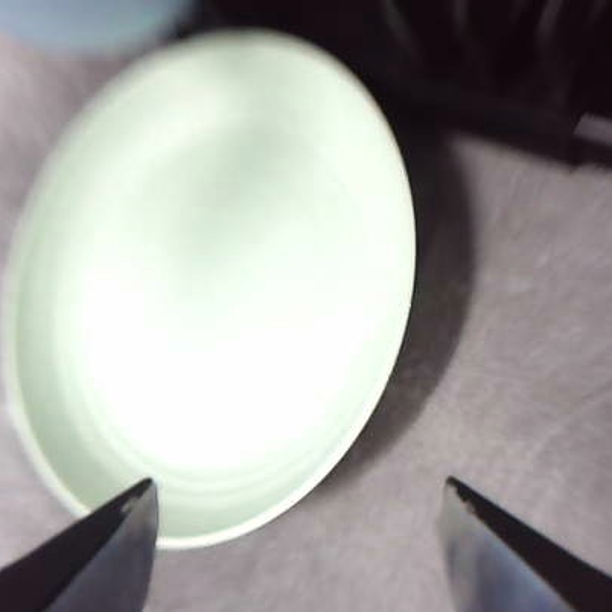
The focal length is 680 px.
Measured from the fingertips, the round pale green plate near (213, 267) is 17.5cm away.
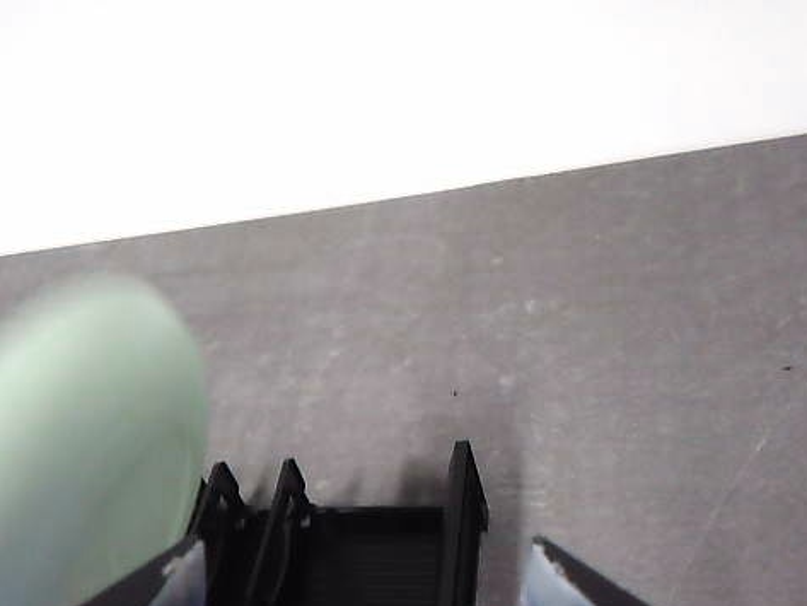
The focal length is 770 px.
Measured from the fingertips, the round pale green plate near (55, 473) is 20.2cm away.
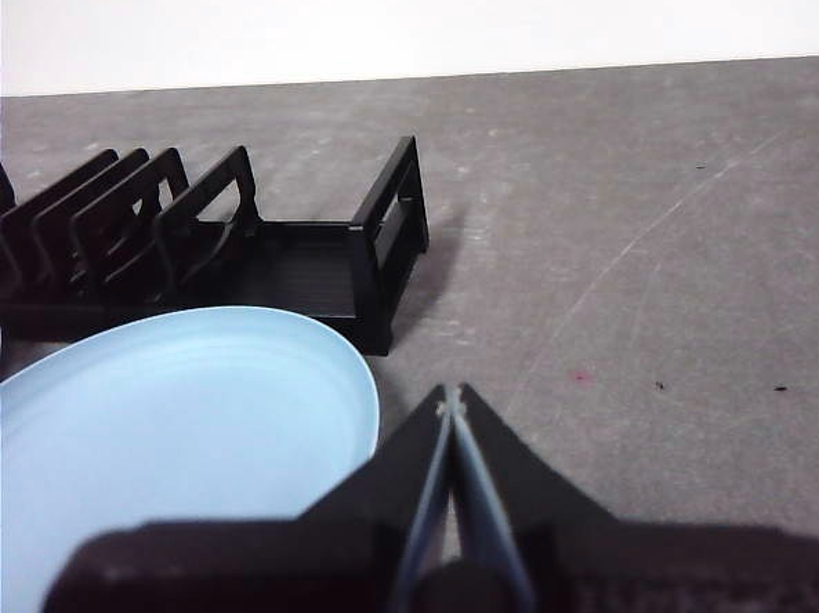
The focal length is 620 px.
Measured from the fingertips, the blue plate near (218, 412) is 21.2cm away.
